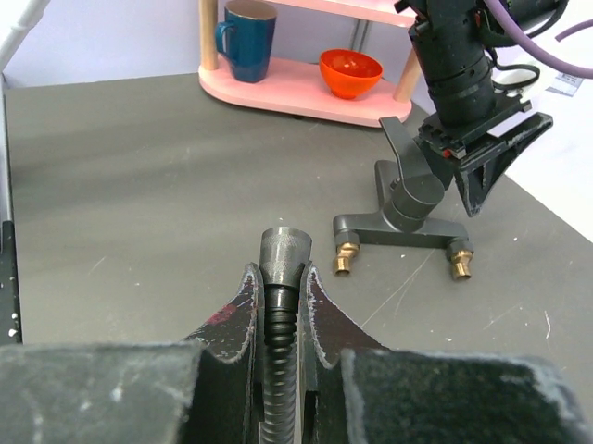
Distance of the surface at (32, 338) from the lens? Tell me briefly.
Depth: 0.320 metres.
How far does the camera sit from the surface at (341, 333)? Tell me briefly.
Somewhere near 0.081 metres.
Need the closer of the blue mug at (246, 38) and the surface at (288, 17) to the camera. Tell me briefly.
It's the blue mug at (246, 38).
which is deeper the surface at (153, 333) or the fitting at (408, 217)
Tell me briefly.
The fitting at (408, 217) is more distant.
Relative to the camera, is the surface at (404, 90) farther off than the surface at (335, 331)? (yes/no)
yes
Camera-to-surface at (583, 131) range? Tell me briefly.
Roughly 0.531 metres from the viewpoint.
